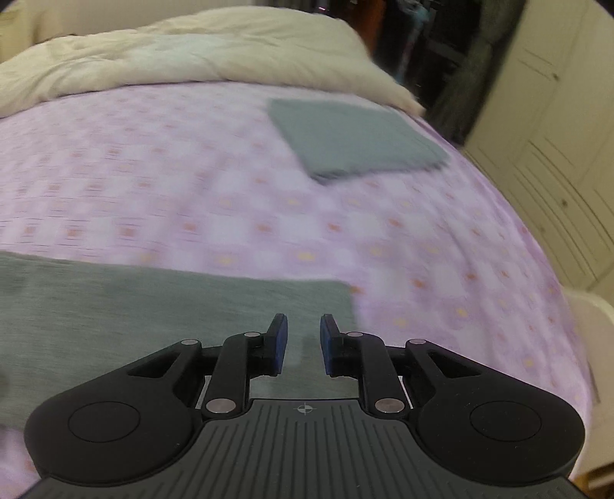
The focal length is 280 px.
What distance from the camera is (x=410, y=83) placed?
1.83 m

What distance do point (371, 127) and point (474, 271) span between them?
30.7cm

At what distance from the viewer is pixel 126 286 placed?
0.20 metres

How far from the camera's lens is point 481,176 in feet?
1.59

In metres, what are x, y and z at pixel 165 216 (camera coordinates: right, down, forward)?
(-0.135, -0.047, 0.263)

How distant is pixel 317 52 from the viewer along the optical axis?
2.099ft

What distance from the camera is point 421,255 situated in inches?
11.41

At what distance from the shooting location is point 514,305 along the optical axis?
10.68 inches

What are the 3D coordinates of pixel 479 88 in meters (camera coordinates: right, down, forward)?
(1.294, -1.299, 1.564)

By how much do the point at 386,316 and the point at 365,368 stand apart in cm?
16.4

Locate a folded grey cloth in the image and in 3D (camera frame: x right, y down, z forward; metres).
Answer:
[353,138], at (0.076, -0.191, 0.411)

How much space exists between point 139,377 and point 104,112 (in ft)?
2.02

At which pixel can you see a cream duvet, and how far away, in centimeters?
(192, 50), 55.9 centimeters

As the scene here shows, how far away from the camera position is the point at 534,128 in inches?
46.52

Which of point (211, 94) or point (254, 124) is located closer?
point (254, 124)

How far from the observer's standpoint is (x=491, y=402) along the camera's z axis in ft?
0.17

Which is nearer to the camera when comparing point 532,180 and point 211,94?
point 211,94

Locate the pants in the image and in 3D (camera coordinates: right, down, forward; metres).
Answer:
(154, 307), at (-0.112, 0.032, 0.197)

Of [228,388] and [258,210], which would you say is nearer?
[228,388]

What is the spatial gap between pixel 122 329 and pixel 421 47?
2.41m
